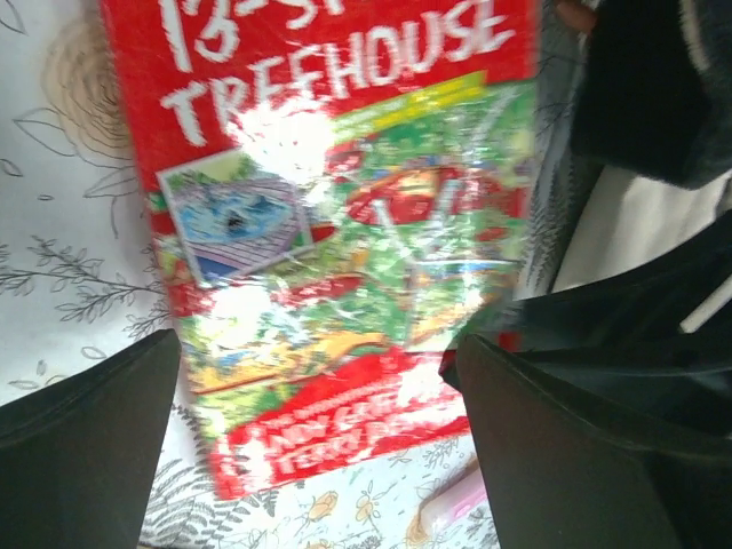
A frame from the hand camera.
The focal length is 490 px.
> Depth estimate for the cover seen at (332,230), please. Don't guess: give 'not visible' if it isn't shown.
0.158 meters
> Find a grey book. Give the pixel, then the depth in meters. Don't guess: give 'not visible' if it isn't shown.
not visible
